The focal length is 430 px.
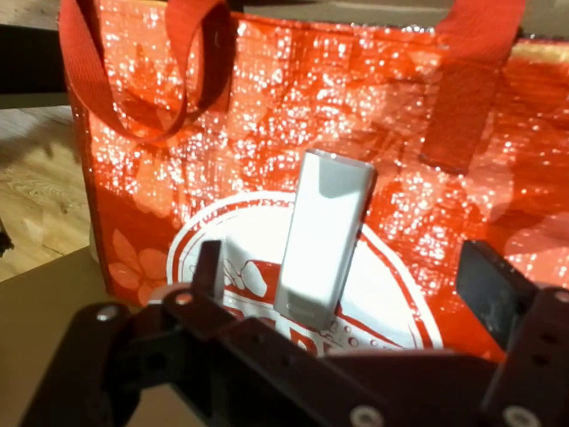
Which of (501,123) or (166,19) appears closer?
(501,123)

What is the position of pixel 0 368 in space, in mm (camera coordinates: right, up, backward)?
(-162, -89, -241)

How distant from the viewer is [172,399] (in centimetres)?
25.6

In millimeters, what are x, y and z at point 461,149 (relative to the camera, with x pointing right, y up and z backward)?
(67, 25, -170)

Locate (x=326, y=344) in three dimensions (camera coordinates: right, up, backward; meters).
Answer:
(0.022, -0.070, -0.234)

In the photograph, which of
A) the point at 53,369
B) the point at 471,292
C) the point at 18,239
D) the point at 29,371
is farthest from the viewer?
the point at 18,239

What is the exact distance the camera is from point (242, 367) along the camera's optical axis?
86 millimetres

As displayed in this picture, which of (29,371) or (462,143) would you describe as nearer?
(462,143)

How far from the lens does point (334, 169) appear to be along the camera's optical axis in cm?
19.3

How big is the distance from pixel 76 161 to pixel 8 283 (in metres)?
0.707

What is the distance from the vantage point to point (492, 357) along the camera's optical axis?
199mm

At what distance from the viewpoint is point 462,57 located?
0.524 ft

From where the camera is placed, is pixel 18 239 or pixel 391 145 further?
pixel 18 239

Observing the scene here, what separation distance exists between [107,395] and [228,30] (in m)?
0.164

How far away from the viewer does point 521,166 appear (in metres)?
0.163

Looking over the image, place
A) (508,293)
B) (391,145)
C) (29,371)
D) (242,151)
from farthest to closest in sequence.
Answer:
(29,371) > (242,151) > (391,145) > (508,293)

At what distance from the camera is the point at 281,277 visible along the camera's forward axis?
22.8 cm

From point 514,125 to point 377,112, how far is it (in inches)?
1.96

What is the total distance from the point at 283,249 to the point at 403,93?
0.095 m

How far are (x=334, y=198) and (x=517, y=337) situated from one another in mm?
111

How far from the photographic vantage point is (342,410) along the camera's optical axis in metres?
0.072

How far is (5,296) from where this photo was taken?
0.959 feet

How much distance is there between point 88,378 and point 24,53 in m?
0.491
